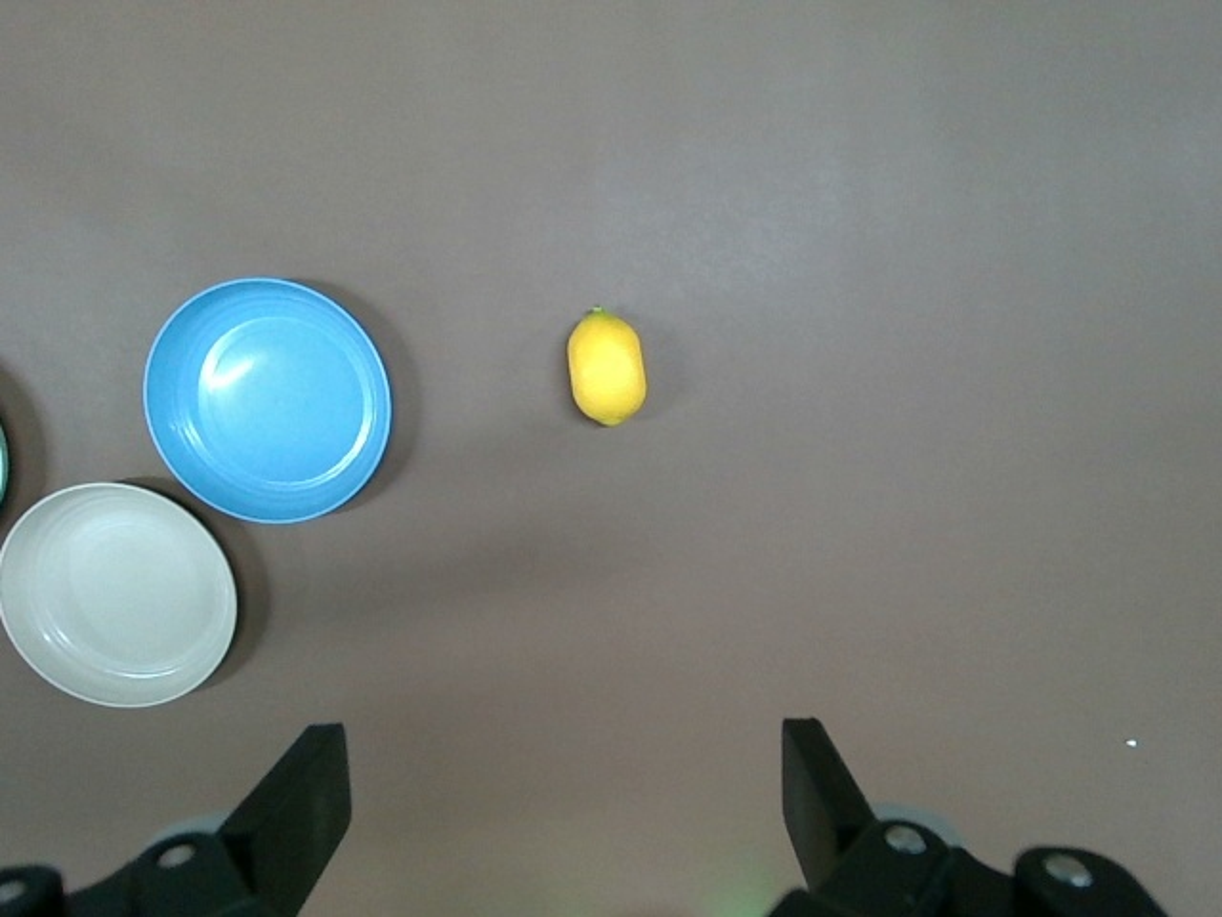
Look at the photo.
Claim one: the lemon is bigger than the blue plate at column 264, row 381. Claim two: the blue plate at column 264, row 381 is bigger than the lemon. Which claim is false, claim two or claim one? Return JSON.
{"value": "claim one"}
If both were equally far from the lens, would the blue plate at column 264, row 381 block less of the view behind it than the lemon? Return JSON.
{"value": "no"}
